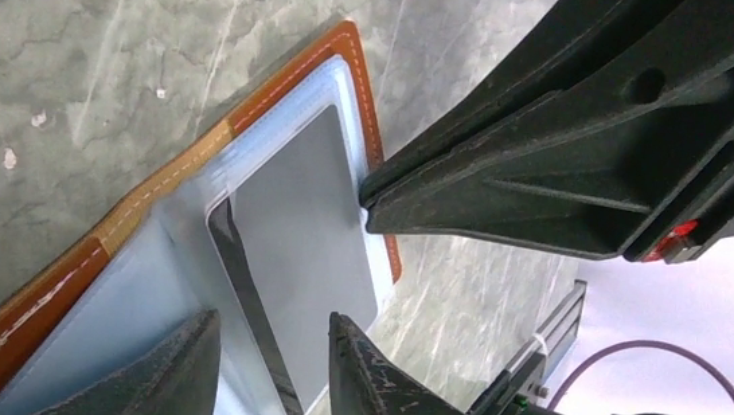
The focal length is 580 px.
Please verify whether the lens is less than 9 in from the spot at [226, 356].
yes
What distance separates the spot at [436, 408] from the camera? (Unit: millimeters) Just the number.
86
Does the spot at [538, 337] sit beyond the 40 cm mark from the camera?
yes
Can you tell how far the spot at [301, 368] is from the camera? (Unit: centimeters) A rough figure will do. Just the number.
18
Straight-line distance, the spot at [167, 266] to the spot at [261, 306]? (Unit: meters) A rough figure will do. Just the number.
0.03
